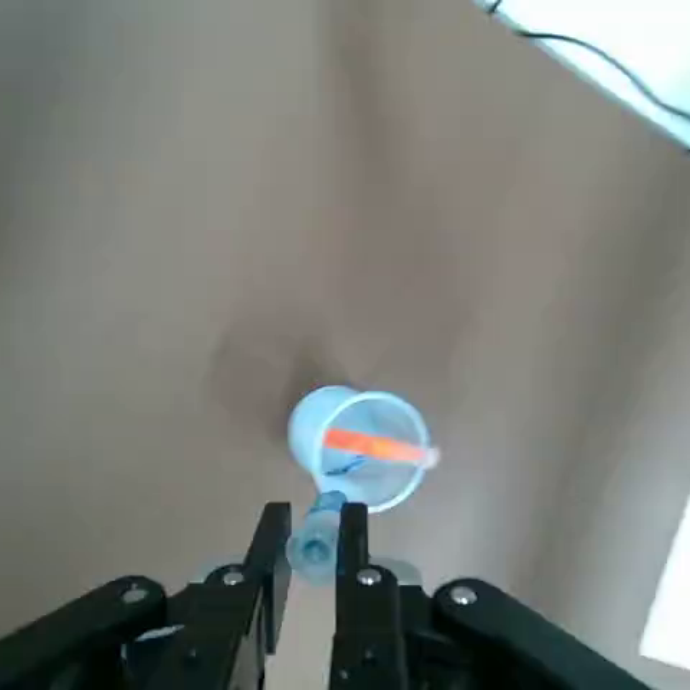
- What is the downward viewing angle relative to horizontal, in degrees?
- 71 degrees.
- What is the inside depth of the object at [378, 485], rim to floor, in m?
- 0.09 m.
